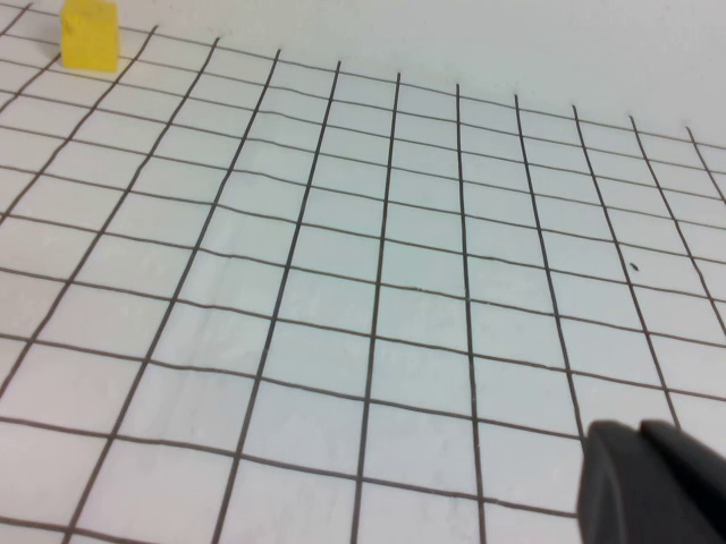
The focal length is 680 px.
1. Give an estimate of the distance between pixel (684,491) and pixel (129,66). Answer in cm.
44.7 centimetres.
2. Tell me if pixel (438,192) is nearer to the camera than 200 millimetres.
No.
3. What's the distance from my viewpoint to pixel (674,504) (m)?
0.084 metres.
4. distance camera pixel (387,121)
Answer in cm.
46.5 centimetres.
